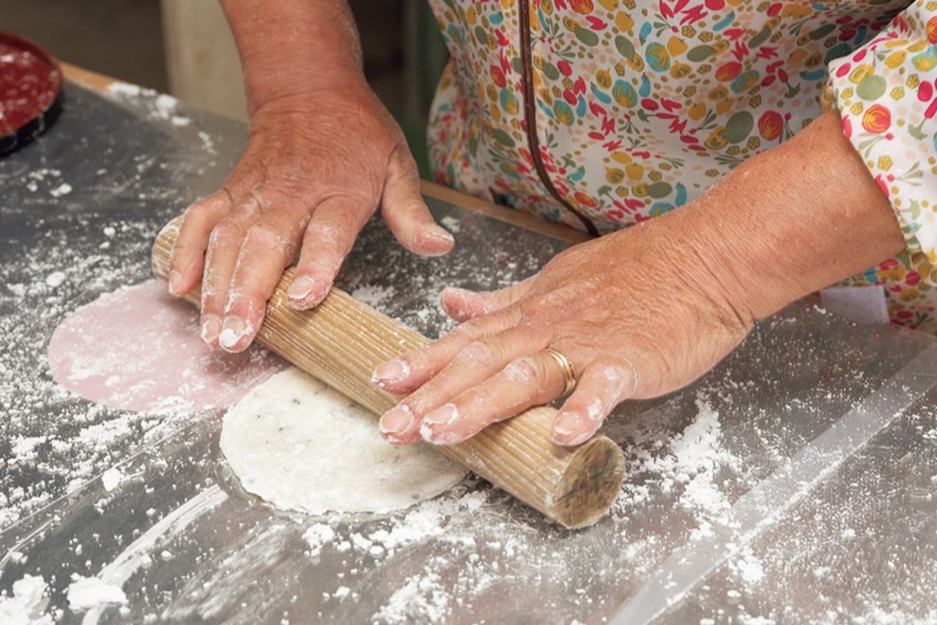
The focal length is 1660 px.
Prompt: Tell me the distance from the viewpoint to the flour-dusted rolling pin located at (486, 454). Give it in inches. No need to be exact. Digits only.
Response: 27

Prompt: Judge whether the thin dough disc located at (324, 451) lies more than 50 inches away from the camera. Answer yes or no.
Response: no

Prompt: Estimate how far from the lens the surface at (667, 521) is. Give it in inches. No need to be exact. Digits only.
Response: 27

Prompt: So how far away from us is the surface at (685, 61) in this picture (inches)? No need to be exact. Digits only.
Response: 31

Prompt: Can you tell how far the surface at (311, 409) is from the camera (inches)? No need to be exact. Digits only.
Response: 30

